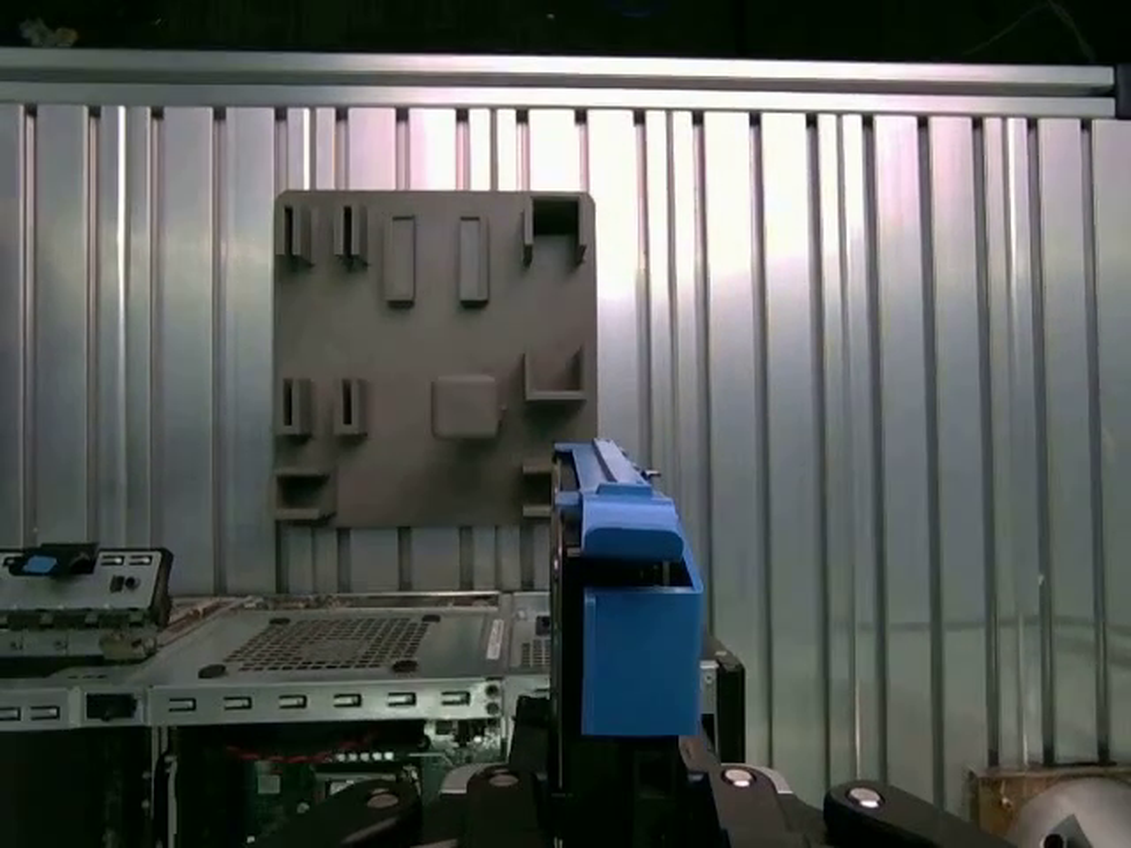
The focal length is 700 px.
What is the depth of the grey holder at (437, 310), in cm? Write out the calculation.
Physical size ≈ 21.4 cm
Edge pixels: (435, 193), (435, 523)
Size in the image = 523 - 193 = 330 px
Depth = focal length · physical size / size in the image = 700 · 21.4 / 330 = 45.4 cm
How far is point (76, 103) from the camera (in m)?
0.448
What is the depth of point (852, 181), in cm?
47.8
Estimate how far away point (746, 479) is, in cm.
46.9
